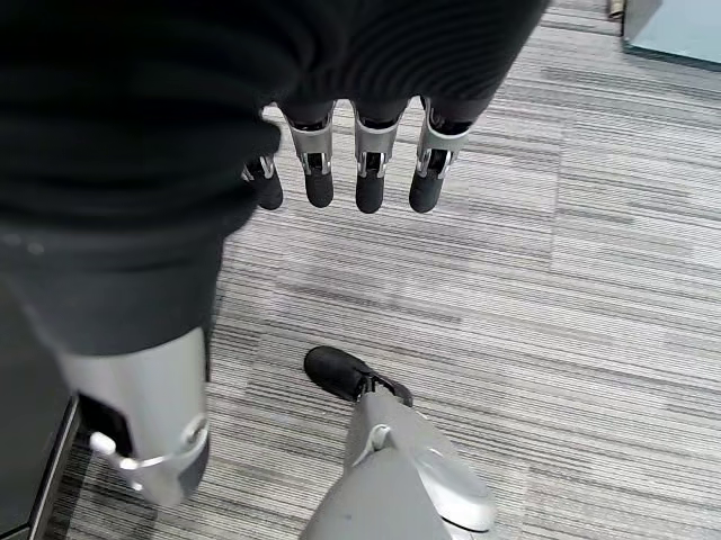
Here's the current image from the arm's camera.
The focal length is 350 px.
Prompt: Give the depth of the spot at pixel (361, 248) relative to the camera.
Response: 25.0 in

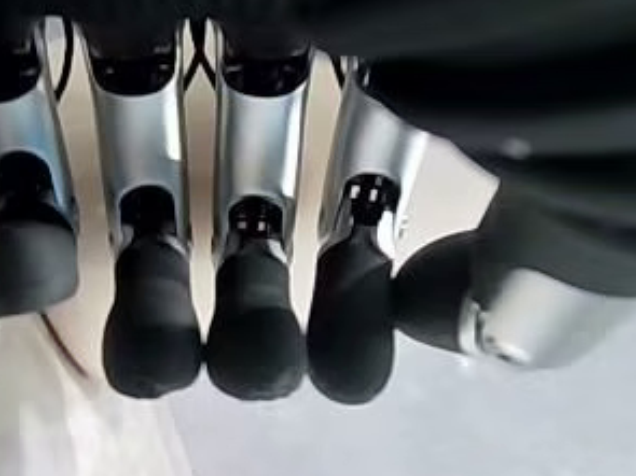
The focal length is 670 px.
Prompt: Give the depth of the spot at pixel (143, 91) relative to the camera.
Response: 4.7 in

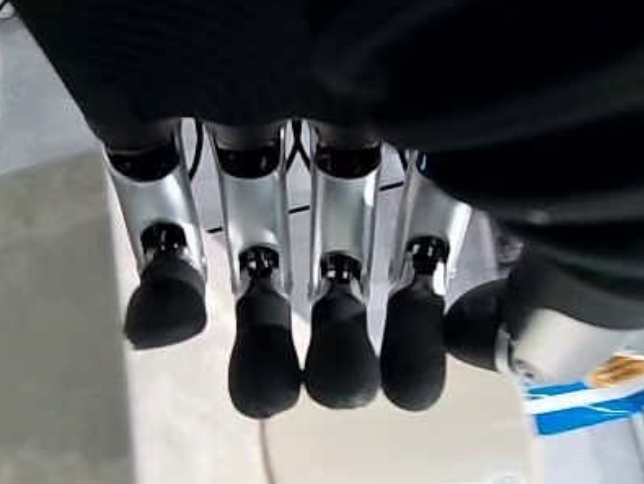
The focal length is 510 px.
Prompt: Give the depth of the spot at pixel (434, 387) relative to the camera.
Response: 4.8 in

